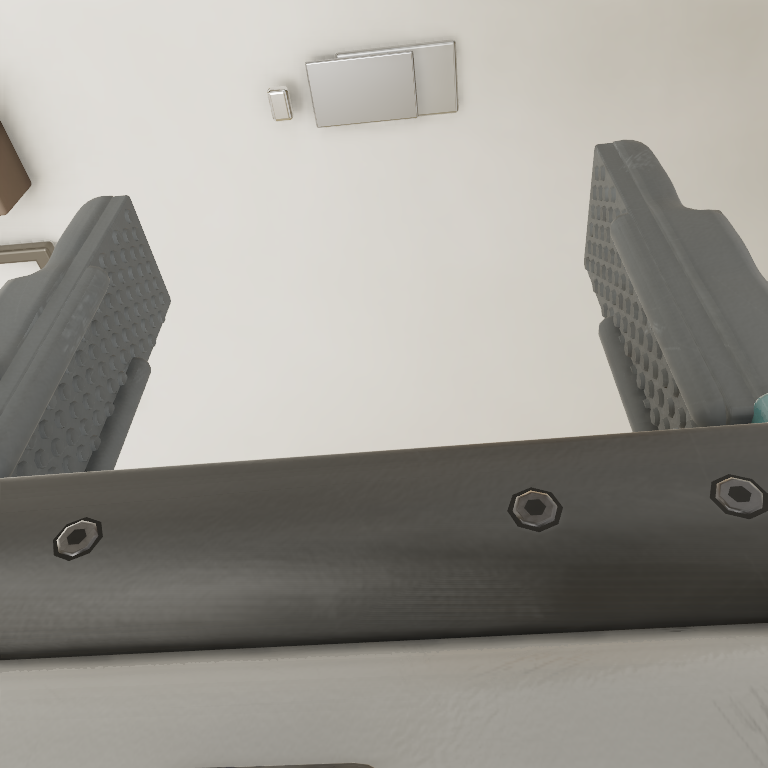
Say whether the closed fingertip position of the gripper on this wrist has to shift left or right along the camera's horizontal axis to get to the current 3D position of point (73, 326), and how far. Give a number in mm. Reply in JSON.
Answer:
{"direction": "left", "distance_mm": 47}

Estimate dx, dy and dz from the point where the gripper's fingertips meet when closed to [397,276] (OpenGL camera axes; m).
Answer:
(0.011, 0.023, -0.214)

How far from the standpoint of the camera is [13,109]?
30.9 centimetres

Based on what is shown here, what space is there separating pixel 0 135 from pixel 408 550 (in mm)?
330

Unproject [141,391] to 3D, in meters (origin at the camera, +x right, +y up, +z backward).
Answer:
(-0.048, -0.001, -0.136)

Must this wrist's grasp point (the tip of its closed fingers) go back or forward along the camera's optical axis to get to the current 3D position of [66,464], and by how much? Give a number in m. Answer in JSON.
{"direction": "back", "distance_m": 0.038}

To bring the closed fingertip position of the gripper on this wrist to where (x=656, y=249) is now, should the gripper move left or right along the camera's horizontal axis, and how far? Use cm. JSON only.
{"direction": "right", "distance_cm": 4.7}

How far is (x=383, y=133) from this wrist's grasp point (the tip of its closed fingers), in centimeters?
17.9

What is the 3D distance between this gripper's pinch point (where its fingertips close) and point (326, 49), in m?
0.174

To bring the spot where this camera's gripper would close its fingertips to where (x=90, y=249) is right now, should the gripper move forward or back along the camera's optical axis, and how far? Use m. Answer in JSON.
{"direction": "back", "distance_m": 0.021}

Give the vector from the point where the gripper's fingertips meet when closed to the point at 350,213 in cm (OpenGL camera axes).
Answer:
(-1.2, 5.0, -18.9)

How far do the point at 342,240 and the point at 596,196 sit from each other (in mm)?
226

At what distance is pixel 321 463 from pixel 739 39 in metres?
0.296

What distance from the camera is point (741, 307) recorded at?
0.307ft

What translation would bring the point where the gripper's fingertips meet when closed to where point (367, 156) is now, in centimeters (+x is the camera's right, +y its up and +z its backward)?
(-0.3, 7.1, -16.8)

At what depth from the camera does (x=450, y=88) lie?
0.293 m

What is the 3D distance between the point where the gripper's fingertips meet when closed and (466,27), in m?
0.174

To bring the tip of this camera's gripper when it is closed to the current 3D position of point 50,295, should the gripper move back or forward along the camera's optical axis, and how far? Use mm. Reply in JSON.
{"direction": "back", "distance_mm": 32}

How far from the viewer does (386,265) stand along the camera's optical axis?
35.9 cm

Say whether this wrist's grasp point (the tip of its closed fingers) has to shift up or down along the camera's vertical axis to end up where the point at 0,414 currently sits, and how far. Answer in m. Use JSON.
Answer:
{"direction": "down", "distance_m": 0.038}
